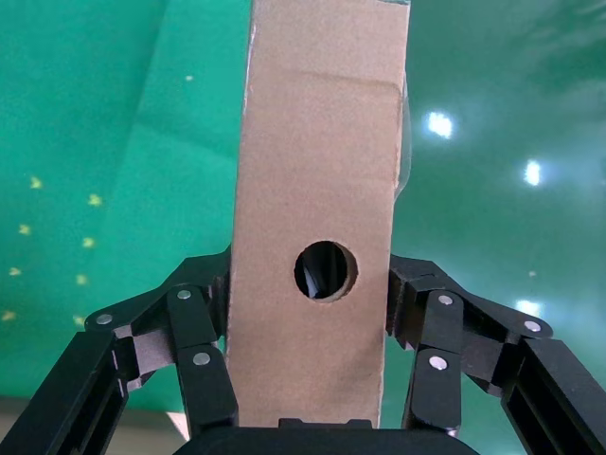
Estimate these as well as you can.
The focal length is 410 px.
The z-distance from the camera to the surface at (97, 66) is 51.4 cm.
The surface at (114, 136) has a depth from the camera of 51.5 cm.
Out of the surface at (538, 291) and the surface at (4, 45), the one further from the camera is the surface at (538, 291).
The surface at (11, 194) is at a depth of 46.0 cm.
